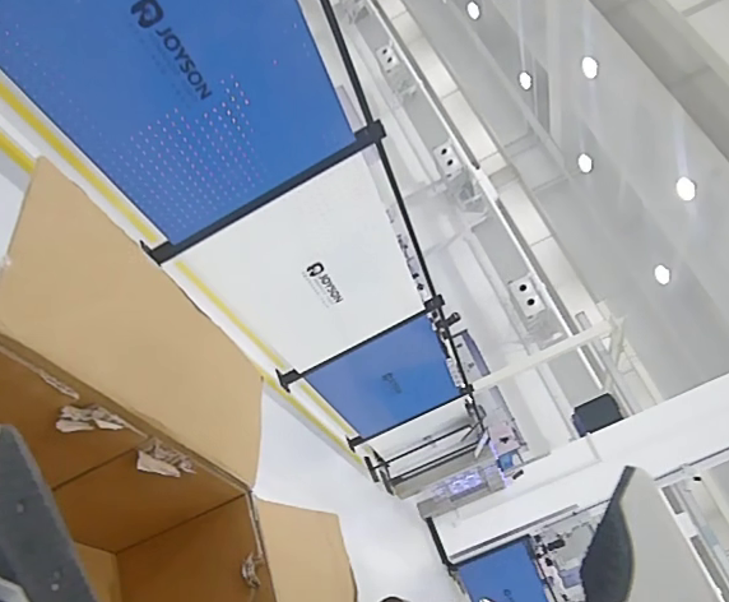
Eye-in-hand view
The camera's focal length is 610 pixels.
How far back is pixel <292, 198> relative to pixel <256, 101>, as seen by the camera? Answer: 0.39m
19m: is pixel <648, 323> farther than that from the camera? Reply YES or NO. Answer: NO
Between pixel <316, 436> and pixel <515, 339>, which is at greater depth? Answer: pixel <515, 339>
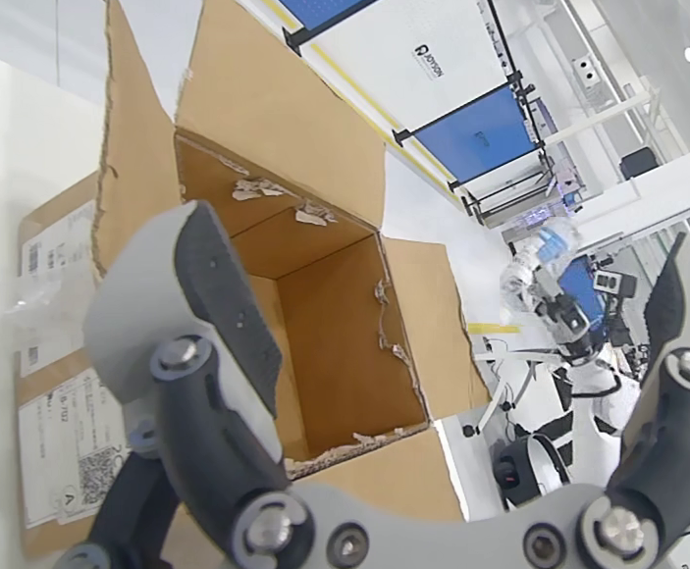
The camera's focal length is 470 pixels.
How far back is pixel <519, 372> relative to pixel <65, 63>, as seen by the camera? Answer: 2.67m
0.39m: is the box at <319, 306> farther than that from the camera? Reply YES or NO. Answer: YES
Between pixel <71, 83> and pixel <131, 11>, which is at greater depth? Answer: pixel <131, 11>
